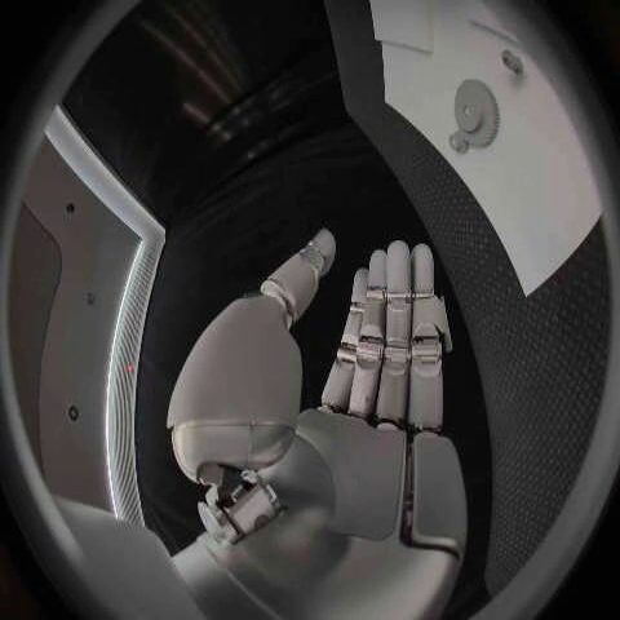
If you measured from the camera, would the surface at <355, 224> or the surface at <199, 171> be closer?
surface at <355, 224>
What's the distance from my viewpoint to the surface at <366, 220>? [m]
0.690
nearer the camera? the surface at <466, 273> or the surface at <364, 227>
surface at <466, 273>
